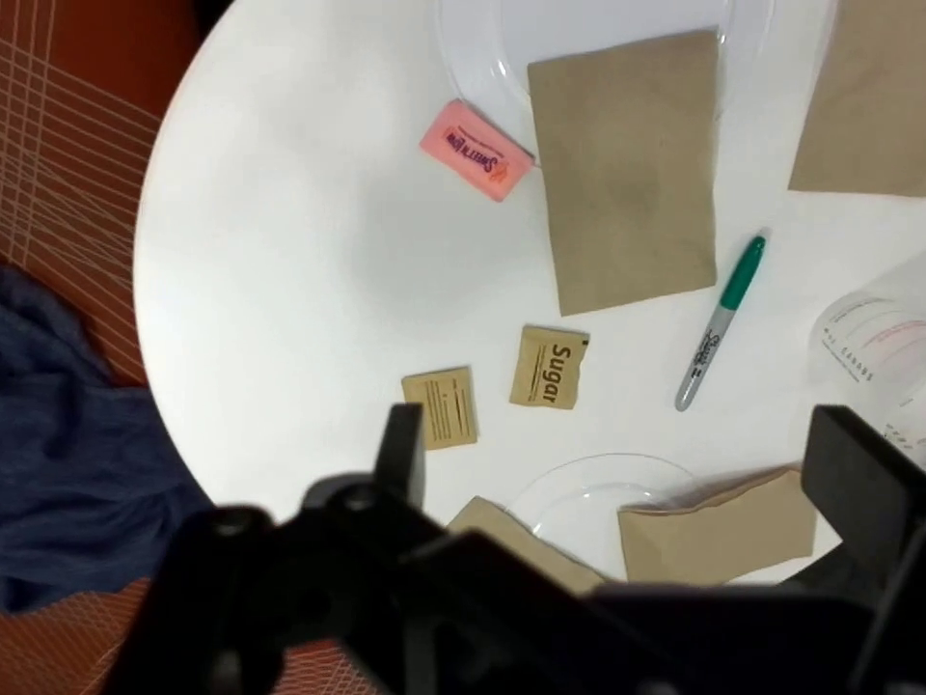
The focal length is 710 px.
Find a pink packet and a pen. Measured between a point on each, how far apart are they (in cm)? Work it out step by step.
Pink packet: pixel (476, 152), depth ≈ 42.1 cm
Pen: pixel (719, 324), depth ≈ 48.2 cm
Gap across the image ≈ 19.3 cm
Depth gap = 48.2 − 42.1 = 6.1 cm
Total distance = √(gap across the image² + depth gap²) = √(19.3² + 6.1²) = 20.2 cm
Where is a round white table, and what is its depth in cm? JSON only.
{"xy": [291, 242], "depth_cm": 44.1}
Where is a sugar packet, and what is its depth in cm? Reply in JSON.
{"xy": [550, 368], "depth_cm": 49.1}
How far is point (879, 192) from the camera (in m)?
0.455
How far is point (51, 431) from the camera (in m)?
0.743
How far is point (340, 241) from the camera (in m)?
0.442
